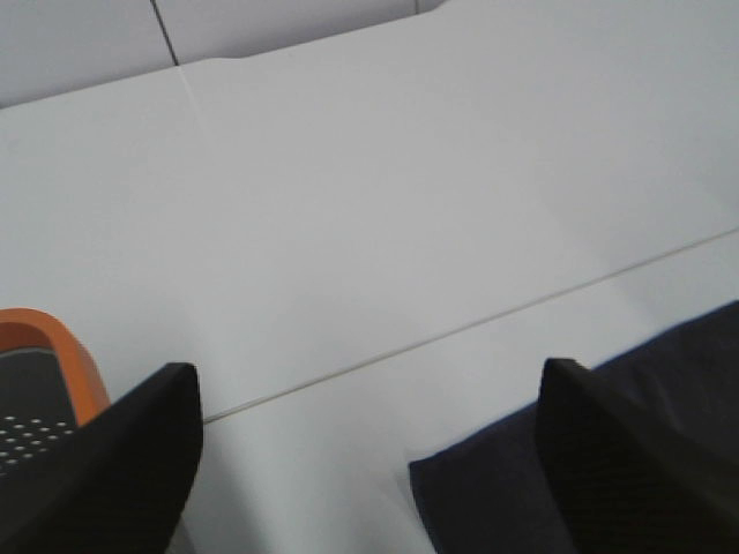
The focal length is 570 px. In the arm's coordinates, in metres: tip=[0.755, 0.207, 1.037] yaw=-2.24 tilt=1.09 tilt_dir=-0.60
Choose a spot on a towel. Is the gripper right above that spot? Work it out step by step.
Towel: pixel (486, 484)
Spot straight below the gripper: below the picture
Offset right in the picture ≈ 0.055 m
Offset up in the picture ≈ 0.093 m
Picture right, in the arm's axes = (cos(yaw), sin(yaw)) = (cos(-2.24), sin(-2.24)) = (-0.620, -0.784)
Picture up, in the arm's axes = (-sin(yaw), cos(yaw)) = (0.784, -0.620)
Move = offset right × picture right + offset up × picture up = 0.055 × (-0.620, -0.784) + 0.093 × (0.784, -0.620) = (0.039, -0.101) m
Target = tip + move = (0.755, 0.207) + (0.039, -0.101) = (0.794, 0.106) m
Length of the move = √(0.039² + (-0.101)²) = 0.108 m
Lined up (within 0.02 m)? 0.108 ≥ 0.02, so no
